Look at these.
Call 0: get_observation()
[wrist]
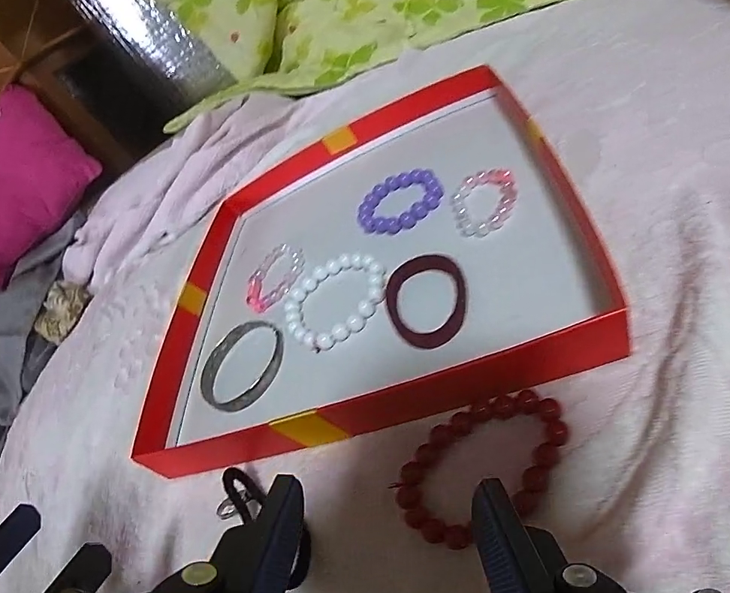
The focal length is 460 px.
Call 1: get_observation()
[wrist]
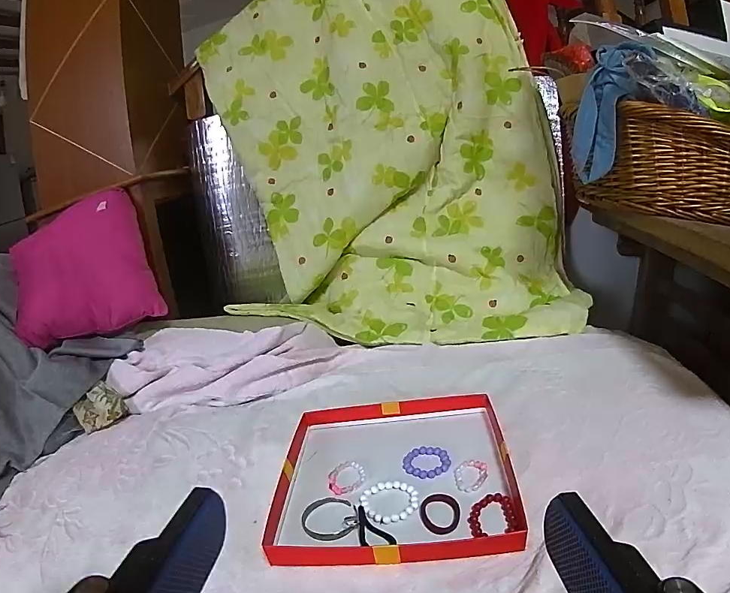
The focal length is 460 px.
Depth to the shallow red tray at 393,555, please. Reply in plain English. Looks like 0.383 m.
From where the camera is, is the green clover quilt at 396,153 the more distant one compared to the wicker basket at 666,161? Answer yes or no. yes
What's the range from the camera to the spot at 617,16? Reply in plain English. Roughly 1.020 m from the viewpoint.
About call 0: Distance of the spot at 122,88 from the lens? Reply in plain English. About 0.948 m.
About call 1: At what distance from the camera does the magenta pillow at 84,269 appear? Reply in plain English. Roughly 0.919 m from the viewpoint.
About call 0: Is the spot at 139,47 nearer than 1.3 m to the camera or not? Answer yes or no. yes
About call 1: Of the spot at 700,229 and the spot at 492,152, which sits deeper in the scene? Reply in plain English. It's the spot at 492,152.
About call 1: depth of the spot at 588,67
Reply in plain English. Estimated at 0.763 m.
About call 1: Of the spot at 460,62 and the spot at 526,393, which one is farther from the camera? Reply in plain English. The spot at 460,62 is the farther one.
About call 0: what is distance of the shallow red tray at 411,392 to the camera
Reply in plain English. Depth: 0.170 m.
